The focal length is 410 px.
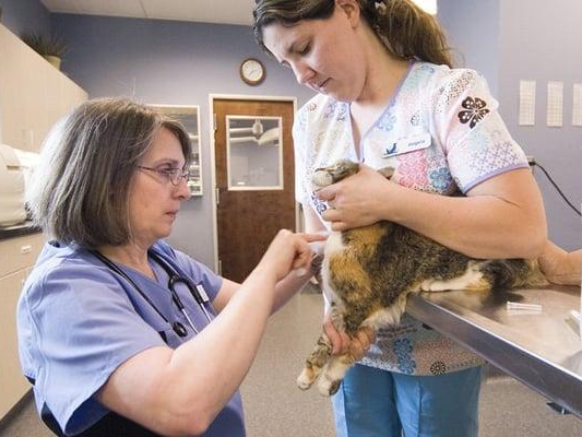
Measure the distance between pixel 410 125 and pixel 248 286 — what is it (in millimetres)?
402

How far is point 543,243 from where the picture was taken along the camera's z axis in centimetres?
63

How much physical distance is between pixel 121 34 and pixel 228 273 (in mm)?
2674

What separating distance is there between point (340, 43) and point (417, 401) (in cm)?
70

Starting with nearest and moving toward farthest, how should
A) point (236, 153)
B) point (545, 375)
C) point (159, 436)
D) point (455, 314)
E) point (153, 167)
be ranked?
point (545, 375) < point (455, 314) < point (159, 436) < point (153, 167) < point (236, 153)

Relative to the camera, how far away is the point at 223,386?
0.57 meters

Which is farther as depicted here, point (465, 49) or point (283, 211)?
point (283, 211)

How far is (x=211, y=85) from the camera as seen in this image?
13.9 ft

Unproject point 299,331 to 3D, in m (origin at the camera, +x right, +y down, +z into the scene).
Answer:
(0.07, 0.87, 3.12)

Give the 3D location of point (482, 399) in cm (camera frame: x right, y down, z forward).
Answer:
(99, 94, 214)

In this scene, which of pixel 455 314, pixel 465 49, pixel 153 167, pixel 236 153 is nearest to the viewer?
pixel 455 314

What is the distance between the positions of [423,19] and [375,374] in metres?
0.72

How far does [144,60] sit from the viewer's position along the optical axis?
13.4ft

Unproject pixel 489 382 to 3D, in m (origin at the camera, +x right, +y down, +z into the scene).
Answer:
(1.11, 0.92, 2.31)

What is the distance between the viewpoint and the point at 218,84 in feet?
14.0

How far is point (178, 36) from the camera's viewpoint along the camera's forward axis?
4137 millimetres

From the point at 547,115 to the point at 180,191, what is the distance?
7.42ft

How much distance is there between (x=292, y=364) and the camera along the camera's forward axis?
99.9 inches

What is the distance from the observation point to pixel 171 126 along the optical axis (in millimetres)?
856

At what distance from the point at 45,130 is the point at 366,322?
3.15 metres

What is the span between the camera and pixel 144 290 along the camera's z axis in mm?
767

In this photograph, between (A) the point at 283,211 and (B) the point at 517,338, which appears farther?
(A) the point at 283,211

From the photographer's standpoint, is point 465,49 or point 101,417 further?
point 465,49
